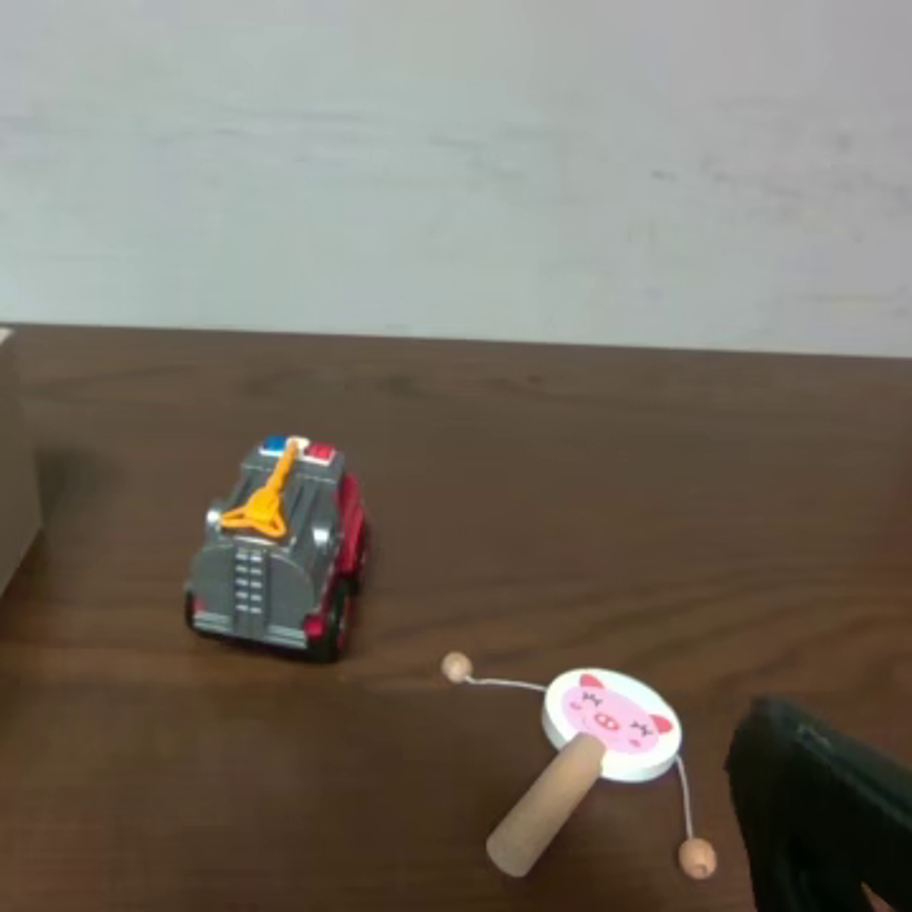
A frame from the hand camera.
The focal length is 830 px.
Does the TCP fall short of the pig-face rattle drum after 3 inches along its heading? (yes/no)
yes
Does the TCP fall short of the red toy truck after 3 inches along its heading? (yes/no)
yes
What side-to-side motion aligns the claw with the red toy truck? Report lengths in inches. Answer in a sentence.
The sideways correction needed to align the end effector with the red toy truck is 0.8 inches left.
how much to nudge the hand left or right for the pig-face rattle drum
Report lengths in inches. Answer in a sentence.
The side offset from the fingertips to the pig-face rattle drum works out to 3.4 inches right.
